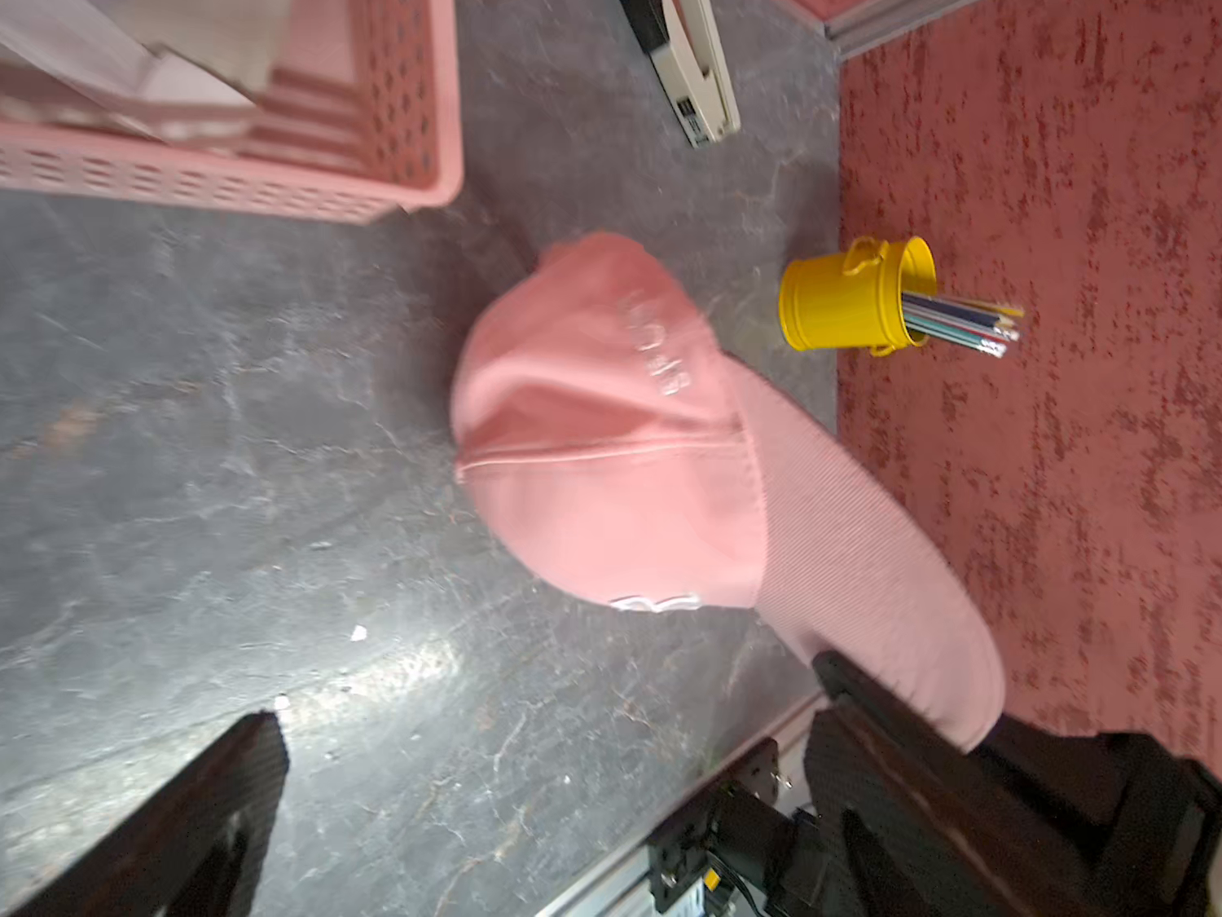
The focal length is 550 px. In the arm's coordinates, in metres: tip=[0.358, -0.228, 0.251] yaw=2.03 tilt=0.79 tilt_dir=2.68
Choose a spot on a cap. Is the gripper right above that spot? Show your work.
Cap: pixel (652, 477)
Going straight down, the gripper lands at: (256, 521)
Offset right in the image ≈ 0.103 m
Offset up in the image ≈ 0.028 m
Image right, in the arm's axes = (cos(yaw), sin(yaw)) = (cos(2.03), sin(2.03)) = (-0.443, 0.896)
Image up, in the arm's axes = (-sin(yaw), cos(yaw)) = (-0.896, -0.443)
Move = offset right × image right + offset up × image up = 0.103 × (-0.443, 0.896) + 0.028 × (-0.896, -0.443) = (-0.071, 0.080) m
New position = tip + move = (0.358, -0.228) + (-0.071, 0.080) = (0.287, -0.148) m
Distance to move = √((-0.071)² + 0.080²) = 0.107 m
Lined up (within 0.02 m)? 0.107 ≥ 0.02, so no
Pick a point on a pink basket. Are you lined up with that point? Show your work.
Pink basket: pixel (349, 151)
Going straight down, the gripper lands at: (256, 521)
Offset right in the image ≈ 0.047 m
Offset up in the image ≈ 0.184 m
Image right, in the arm's axes = (cos(yaw), sin(yaw)) = (cos(2.03), sin(2.03)) = (-0.443, 0.896)
Image up, in the arm's axes = (-sin(yaw), cos(yaw)) = (-0.896, -0.443)
Move = offset right × image right + offset up × image up = 0.047 × (-0.443, 0.896) + 0.184 × (-0.896, -0.443) = (-0.186, -0.039) m
New position = tip + move = (0.358, -0.228) + (-0.186, -0.039) = (0.172, -0.267) m
Distance to move = √((-0.186)² + (-0.039)²) = 0.190 m
Lined up (within 0.02 m)? 0.190 ≥ 0.02, so no
